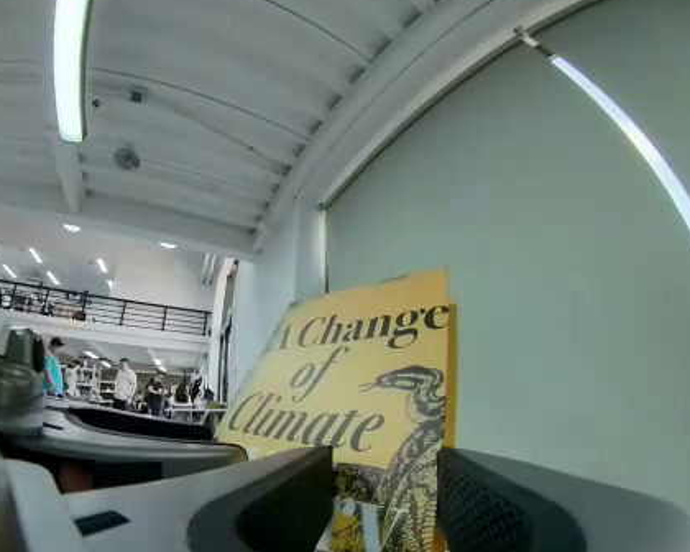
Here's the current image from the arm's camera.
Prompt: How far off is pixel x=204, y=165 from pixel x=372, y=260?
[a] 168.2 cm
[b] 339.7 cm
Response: a

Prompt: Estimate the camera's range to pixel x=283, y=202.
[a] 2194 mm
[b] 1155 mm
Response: a

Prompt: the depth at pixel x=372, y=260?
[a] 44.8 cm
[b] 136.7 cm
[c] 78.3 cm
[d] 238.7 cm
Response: b

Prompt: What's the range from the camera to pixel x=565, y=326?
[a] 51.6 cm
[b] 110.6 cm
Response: a

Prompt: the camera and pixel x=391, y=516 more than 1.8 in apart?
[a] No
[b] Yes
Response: b

